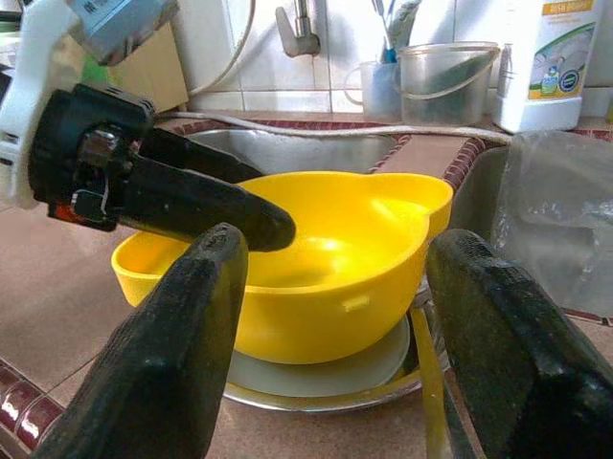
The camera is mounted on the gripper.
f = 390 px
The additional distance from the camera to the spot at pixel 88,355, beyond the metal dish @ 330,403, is 65 mm.
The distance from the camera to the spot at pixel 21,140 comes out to 137 mm.
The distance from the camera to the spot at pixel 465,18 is 505 mm.
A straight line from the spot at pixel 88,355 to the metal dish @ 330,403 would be 140 mm long.
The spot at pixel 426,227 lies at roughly 161 mm from the camera.
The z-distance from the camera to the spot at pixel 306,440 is 149 mm.
